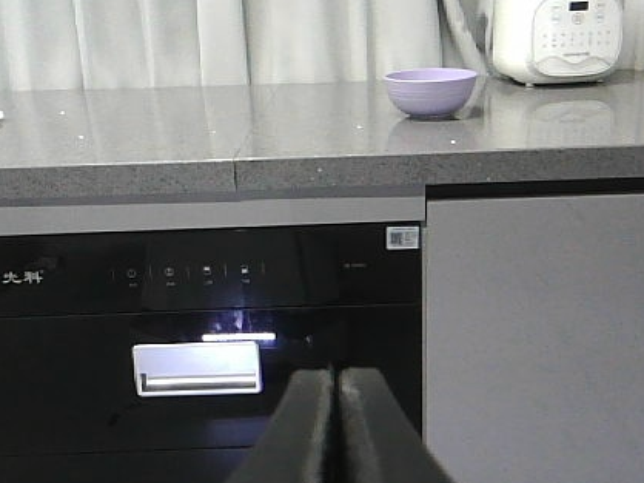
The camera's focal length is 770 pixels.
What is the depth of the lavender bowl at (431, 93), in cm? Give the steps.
Real span ≈ 11.3 cm
Opposite edges: (389, 93), (470, 93)
Span in the image = 470 - 389 = 81 px
Distance = focal length · real span / span in the image = 770 · 11.3 / 81 = 107.4 cm
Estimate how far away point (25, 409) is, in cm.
104.3
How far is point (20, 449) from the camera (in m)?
1.065
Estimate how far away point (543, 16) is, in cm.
126.8
